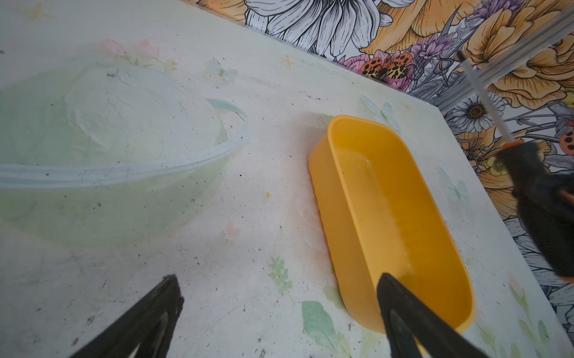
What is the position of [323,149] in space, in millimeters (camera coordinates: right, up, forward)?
(55, 29, 255)

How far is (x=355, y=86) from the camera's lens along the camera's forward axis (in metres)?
0.47

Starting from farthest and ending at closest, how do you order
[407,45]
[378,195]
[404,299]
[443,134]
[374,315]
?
[443,134] > [407,45] > [378,195] > [374,315] > [404,299]

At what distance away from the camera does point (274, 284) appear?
8.22 inches

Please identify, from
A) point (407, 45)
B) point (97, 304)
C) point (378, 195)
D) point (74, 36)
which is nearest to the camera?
point (97, 304)

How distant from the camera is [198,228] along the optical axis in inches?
7.83

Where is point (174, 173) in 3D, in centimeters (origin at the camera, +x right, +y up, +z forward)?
(-11.1, 0.0, 21.1)

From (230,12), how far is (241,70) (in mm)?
156

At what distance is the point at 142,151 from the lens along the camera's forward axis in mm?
206

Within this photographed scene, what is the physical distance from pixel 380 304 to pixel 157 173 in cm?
21.2

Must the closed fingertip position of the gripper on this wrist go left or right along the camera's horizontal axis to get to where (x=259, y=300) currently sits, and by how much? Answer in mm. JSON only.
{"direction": "left", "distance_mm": 20}

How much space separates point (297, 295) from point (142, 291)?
0.14m

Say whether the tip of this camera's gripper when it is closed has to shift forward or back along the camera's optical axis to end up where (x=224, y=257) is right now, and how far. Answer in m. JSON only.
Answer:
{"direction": "forward", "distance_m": 0.105}

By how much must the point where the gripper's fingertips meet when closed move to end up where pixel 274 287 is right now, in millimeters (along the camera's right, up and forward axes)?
(-6, -59, 113)

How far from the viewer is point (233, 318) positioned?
0.18 meters

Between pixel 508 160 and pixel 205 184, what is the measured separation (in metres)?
0.29

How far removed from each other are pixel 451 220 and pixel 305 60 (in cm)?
43.4

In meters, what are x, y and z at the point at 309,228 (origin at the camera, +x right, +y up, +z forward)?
(0.037, -0.066, 0.255)

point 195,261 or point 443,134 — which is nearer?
point 195,261

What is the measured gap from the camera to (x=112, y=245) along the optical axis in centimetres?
16.5

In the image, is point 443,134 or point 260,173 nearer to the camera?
point 260,173

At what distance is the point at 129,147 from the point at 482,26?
78.2 centimetres

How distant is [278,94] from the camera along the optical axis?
0.34 m

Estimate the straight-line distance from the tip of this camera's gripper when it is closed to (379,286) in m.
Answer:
0.05

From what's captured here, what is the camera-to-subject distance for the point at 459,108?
0.69 meters

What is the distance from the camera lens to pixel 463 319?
0.690 ft

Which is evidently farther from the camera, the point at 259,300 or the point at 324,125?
the point at 324,125
